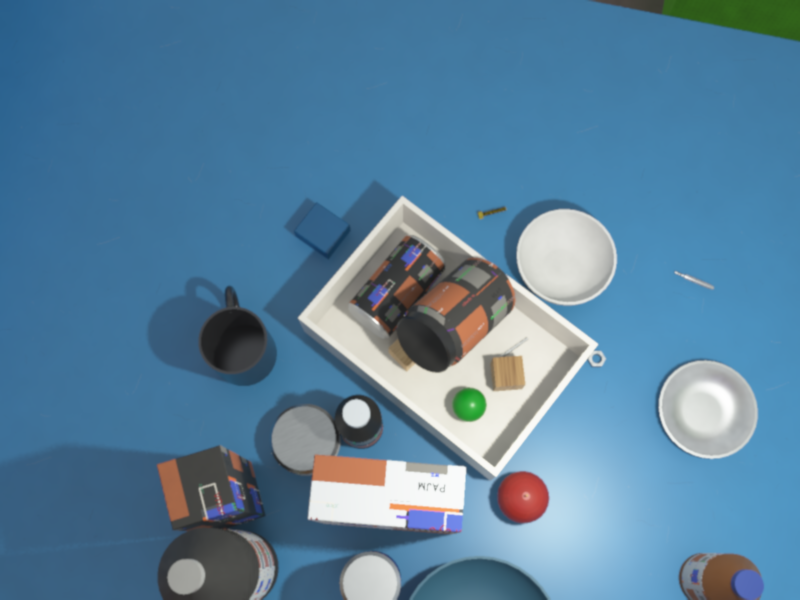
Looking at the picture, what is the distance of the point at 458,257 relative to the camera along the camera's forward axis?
122.1cm

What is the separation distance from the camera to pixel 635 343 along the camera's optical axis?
1.223 metres

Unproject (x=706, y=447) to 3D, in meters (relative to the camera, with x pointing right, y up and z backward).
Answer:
(0.376, -0.181, -1.178)

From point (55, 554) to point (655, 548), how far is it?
28.56 inches

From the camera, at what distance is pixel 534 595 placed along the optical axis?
3.655 feet

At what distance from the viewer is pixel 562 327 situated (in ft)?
3.817

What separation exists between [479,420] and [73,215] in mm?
596

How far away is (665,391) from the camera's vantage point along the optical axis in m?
1.185

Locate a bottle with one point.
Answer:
[359, 421]

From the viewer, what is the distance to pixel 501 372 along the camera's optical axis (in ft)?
3.854

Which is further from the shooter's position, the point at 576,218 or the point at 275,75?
the point at 275,75

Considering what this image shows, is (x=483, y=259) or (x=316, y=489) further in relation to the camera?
(x=483, y=259)

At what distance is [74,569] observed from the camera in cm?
115.9

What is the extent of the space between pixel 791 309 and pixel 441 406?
1.533 ft

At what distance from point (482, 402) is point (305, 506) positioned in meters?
0.251

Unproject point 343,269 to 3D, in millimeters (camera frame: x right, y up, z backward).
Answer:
(-69, 37, -1171)

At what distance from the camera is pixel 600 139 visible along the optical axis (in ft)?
4.239

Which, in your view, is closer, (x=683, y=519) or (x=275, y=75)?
(x=683, y=519)
